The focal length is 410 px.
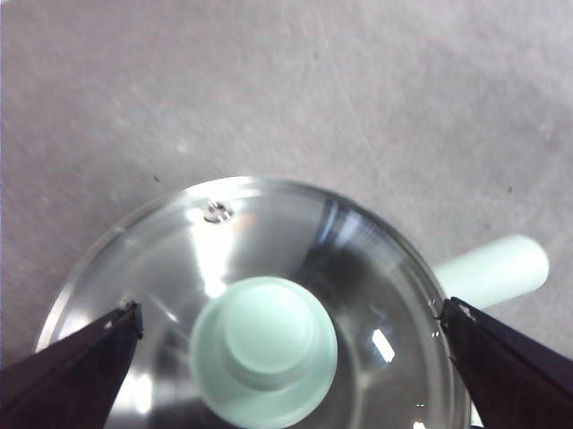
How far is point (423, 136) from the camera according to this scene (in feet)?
1.341

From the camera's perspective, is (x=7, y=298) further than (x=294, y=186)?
Yes

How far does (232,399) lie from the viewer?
12.6cm

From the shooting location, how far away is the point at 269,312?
12.0cm

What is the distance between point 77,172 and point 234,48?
208 mm

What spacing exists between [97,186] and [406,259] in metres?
0.270

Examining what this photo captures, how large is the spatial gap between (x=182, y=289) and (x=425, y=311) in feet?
0.346

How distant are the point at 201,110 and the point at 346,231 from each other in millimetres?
257

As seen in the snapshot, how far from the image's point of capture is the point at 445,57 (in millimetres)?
471

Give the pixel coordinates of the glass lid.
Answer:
(295, 241)

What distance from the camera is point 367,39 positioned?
1.545 ft

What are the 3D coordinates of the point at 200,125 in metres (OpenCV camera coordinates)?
(-0.087, -0.084, 0.383)

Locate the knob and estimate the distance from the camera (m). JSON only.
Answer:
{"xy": [264, 349], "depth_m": 0.116}

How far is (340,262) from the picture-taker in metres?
0.189

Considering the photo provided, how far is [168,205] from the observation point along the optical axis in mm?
176

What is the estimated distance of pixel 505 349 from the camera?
0.090 metres

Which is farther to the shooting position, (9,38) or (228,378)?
(9,38)

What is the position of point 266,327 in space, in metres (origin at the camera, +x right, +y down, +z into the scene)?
(-0.008, 0.033, 0.118)

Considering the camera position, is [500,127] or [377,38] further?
[377,38]
